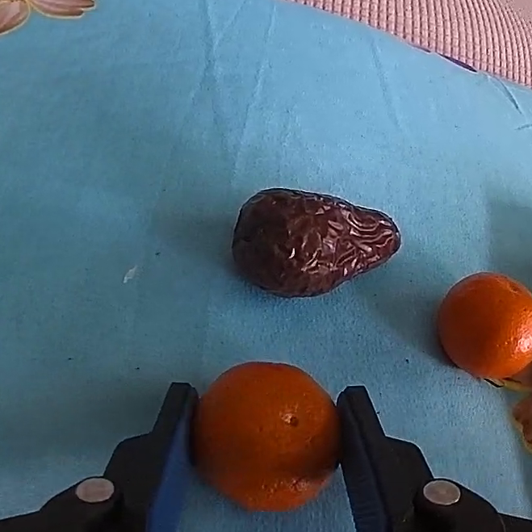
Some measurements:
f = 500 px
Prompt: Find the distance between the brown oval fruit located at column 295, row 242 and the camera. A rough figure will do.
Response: 135 mm

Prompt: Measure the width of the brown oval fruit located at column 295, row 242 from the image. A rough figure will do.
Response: 30 mm

